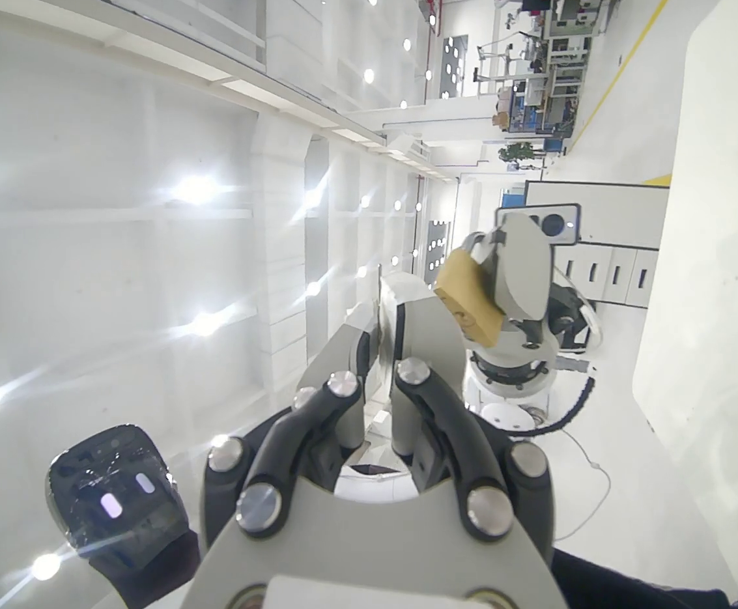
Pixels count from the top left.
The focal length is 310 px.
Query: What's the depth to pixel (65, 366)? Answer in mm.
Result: 2496
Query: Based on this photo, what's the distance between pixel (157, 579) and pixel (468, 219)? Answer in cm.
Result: 677.5
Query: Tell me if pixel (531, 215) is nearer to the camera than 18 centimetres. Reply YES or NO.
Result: NO.
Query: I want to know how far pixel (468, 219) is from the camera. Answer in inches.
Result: 251.0
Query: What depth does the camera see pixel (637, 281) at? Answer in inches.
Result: 80.1
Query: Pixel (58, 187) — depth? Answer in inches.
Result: 86.4
